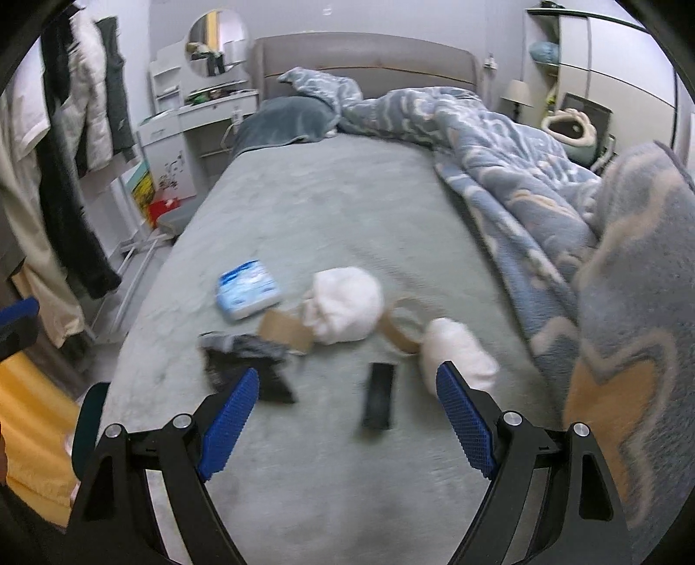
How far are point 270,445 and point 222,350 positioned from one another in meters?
0.076

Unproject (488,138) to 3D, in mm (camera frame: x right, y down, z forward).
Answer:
(302, -327, 437)

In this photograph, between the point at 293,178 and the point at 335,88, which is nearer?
the point at 293,178

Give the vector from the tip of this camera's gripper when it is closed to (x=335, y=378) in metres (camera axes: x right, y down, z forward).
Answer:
(-0.009, 0.031, 0.076)

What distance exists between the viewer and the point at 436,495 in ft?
0.435

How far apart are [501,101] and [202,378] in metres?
2.515

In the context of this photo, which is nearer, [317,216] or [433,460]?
[433,460]

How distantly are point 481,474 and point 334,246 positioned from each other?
296mm

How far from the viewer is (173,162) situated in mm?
1251

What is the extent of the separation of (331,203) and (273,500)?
0.417 metres

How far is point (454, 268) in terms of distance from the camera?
30.5 cm

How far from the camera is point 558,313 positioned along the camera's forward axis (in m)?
0.194

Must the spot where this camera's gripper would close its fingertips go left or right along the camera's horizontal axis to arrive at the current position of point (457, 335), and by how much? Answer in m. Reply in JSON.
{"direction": "right", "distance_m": 0.072}

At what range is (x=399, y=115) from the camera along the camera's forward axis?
733 mm

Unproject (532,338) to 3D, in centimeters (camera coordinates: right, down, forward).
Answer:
(17.8, 4.4, 20.7)

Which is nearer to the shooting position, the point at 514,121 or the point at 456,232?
the point at 456,232

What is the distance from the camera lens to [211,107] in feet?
3.620

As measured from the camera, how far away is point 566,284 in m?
0.195

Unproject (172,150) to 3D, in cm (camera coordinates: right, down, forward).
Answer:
(-105.9, -86.5, 119.5)

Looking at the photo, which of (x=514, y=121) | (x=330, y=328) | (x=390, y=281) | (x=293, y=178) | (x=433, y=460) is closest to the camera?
(x=433, y=460)

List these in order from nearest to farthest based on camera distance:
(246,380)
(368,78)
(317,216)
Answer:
(246,380) → (317,216) → (368,78)

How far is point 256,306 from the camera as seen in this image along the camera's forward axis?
0.807 feet

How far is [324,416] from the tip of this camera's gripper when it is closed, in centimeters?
7.7

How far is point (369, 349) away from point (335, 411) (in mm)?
63

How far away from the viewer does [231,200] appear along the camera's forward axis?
18.79 inches

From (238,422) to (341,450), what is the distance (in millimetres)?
104

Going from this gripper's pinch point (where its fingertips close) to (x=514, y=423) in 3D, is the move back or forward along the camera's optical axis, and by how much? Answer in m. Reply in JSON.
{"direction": "back", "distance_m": 0.066}
